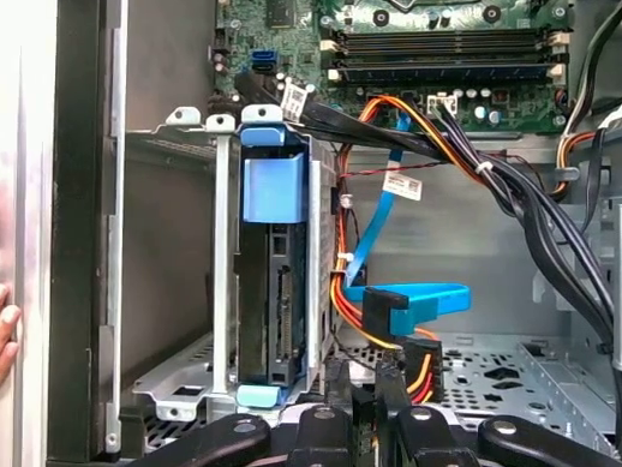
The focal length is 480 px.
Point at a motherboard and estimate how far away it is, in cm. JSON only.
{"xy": [431, 4], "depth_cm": 32.6}
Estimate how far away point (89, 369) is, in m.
0.184
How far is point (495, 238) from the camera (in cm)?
33.5
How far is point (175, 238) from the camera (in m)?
0.292
